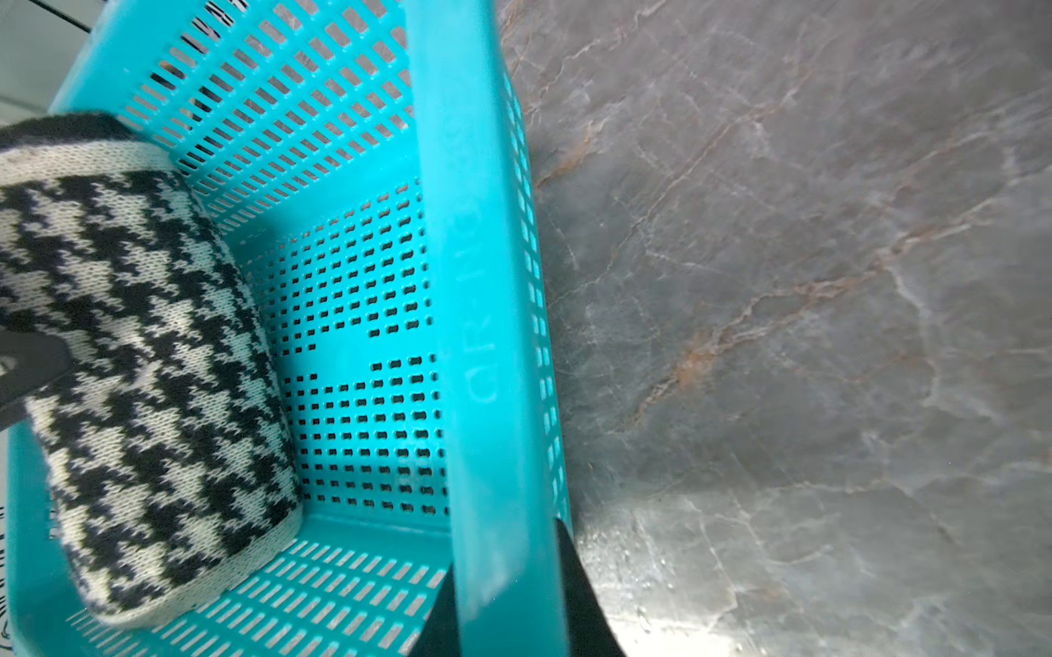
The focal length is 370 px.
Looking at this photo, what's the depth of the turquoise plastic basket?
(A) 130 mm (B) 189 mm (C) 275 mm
B
